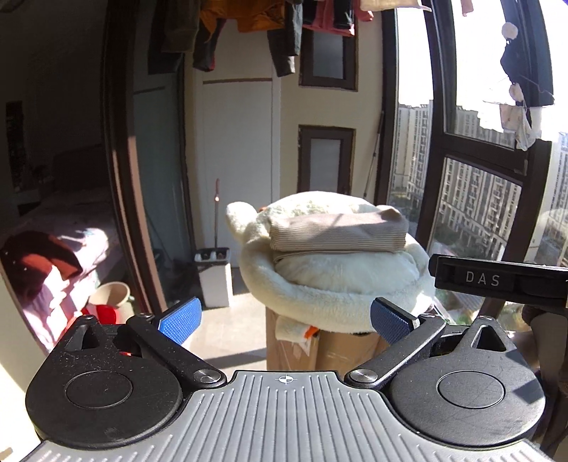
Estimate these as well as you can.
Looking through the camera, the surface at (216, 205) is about 6.3 ft away.
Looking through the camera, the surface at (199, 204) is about 6.6 ft away.
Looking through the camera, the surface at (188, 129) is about 5.8 ft away.
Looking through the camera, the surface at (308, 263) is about 1.7 ft away.
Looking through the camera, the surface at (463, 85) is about 3.2 ft away.
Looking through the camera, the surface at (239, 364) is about 4.5 ft away.
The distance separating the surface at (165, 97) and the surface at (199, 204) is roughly 2.9 ft.
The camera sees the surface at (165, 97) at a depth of 5.1 ft.
